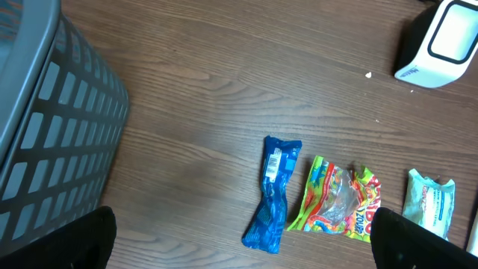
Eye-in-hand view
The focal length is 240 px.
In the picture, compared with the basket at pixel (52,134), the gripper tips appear lower.
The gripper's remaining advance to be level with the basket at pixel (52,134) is 11.0 cm.
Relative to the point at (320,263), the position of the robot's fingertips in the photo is higher.
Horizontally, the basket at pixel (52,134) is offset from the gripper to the left.
